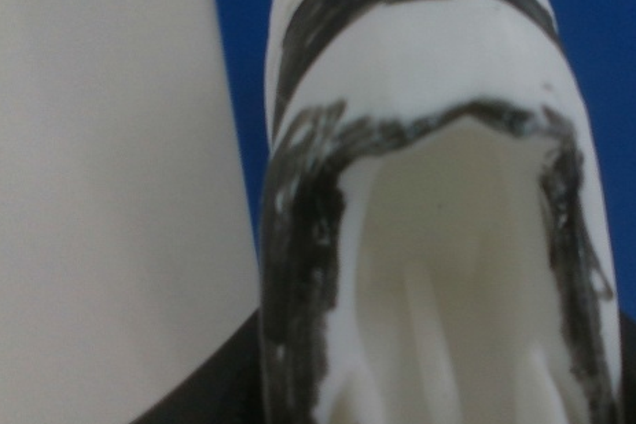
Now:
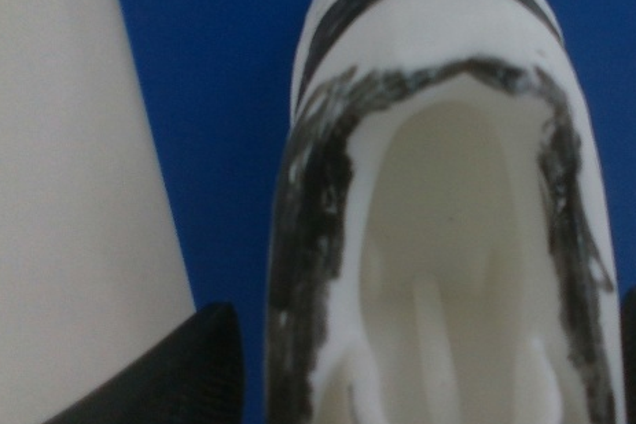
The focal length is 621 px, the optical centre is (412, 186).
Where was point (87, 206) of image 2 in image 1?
[164, 140]
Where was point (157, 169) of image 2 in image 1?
[227, 106]
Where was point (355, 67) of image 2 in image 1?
moved
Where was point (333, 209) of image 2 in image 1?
moved
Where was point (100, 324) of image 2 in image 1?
[175, 251]
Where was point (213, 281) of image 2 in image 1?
hidden
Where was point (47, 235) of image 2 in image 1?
[128, 167]
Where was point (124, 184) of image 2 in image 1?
[197, 120]
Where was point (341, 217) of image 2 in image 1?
moved
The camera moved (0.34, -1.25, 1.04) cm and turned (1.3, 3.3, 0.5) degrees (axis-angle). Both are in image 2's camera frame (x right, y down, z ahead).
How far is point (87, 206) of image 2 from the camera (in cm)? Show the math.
In image 1: (164, 140)
Lens distortion: small
With the camera's turn undone = (164, 140) rotated by (-1.3, -3.3, -0.5) degrees = (122, 156)
Shift in y = 156 − 206 = -50 px
Pixels from centre = 156 − 186 = -30 px
Depth = (focal length × move down − pixels from centre × move ahead) ÷ shift = (621 × (-1.25) − (-30) × 1.04) ÷ (-50) = (-776.25 − (-31.2)) ÷ (-50) = -745.05 ÷ (-50) = 14.9 cm
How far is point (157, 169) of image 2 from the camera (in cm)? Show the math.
In image 1: (227, 106)
Lens distortion: small
With the camera's turn undone = (227, 106) rotated by (-1.3, -3.3, -0.5) degrees = (187, 121)
Shift in y = 121 − 169 = -48 px
Pixels from centre = 121 − 186 = -65 px
Depth = (focal length × move down − pixels from centre × move ahead) ÷ shift = (621 × (-1.25) − (-65) × 1.04) ÷ (-48) = (-776.25 − (-67.6)) ÷ (-48) = -708.65 ÷ (-48) = 14.8 cm
